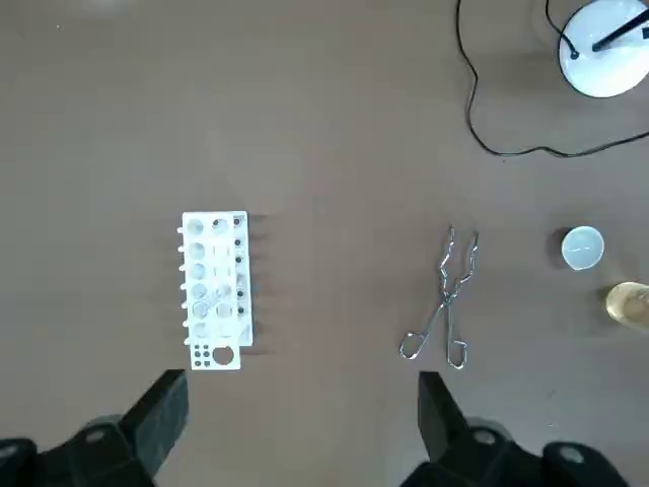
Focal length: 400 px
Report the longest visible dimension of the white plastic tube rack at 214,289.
approx. 22.1 centimeters

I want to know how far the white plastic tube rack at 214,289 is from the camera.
approx. 54.8 centimeters

